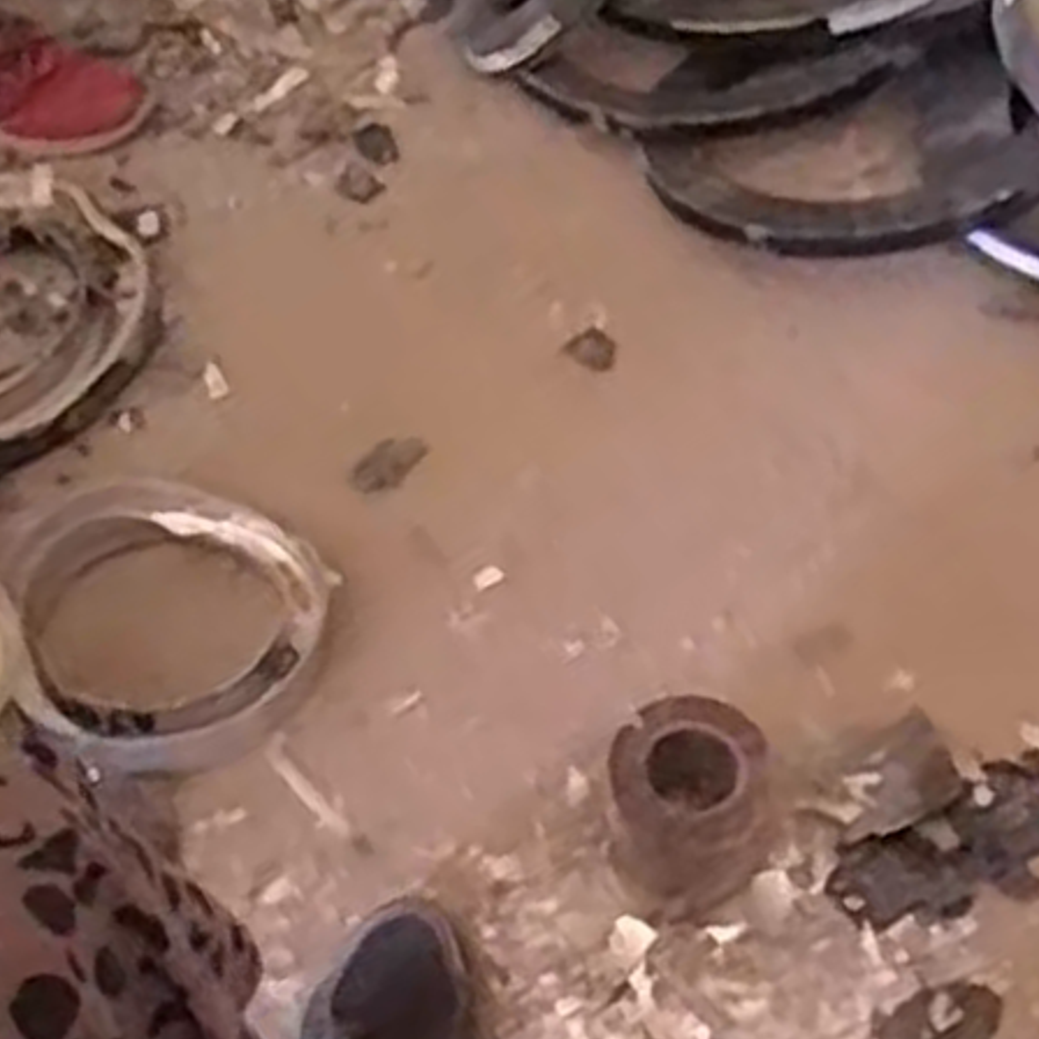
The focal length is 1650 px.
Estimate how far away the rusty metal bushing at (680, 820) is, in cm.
88.7
